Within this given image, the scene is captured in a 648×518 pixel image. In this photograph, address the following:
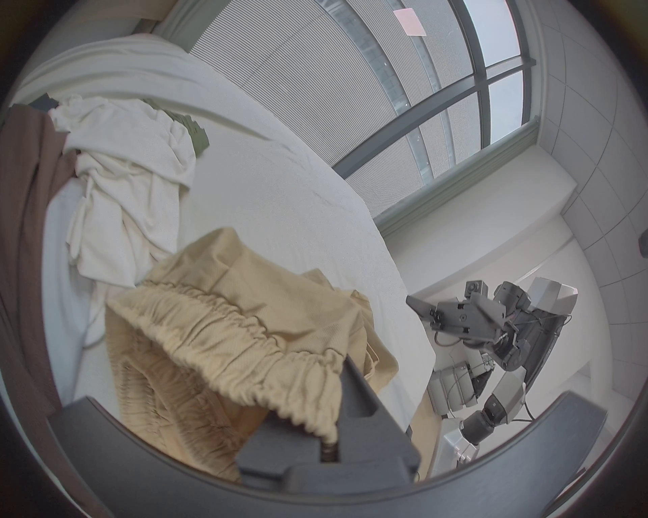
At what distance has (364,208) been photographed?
4.431 ft

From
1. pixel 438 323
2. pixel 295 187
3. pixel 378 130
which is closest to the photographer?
pixel 438 323

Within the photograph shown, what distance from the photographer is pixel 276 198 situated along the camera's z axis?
1.218ft

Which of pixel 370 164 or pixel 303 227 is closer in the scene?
pixel 303 227

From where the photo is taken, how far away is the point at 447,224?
1752 millimetres

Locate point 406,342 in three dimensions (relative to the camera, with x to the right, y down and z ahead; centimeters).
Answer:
(31.5, 31.4, 58.0)

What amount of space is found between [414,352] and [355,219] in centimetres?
67.8

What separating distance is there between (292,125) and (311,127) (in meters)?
0.14

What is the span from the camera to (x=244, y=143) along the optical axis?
14.83 inches

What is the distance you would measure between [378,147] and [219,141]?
4.181ft

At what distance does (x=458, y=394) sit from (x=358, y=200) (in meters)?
2.48

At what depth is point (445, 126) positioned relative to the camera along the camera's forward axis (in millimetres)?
1100

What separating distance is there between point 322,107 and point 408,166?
943 mm

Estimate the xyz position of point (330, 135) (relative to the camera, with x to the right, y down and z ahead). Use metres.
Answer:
(0.053, -0.937, 1.157)

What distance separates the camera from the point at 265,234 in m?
0.29

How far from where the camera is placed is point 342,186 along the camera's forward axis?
42.58 inches

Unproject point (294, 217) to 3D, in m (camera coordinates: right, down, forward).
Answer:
(-0.067, -0.097, 0.395)

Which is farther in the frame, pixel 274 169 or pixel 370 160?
pixel 370 160

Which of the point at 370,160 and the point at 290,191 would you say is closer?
the point at 290,191

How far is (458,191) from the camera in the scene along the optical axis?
64.64 inches

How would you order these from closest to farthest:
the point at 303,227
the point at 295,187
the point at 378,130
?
the point at 303,227, the point at 295,187, the point at 378,130

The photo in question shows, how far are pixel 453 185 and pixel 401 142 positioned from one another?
878 mm

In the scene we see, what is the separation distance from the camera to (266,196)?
348 mm
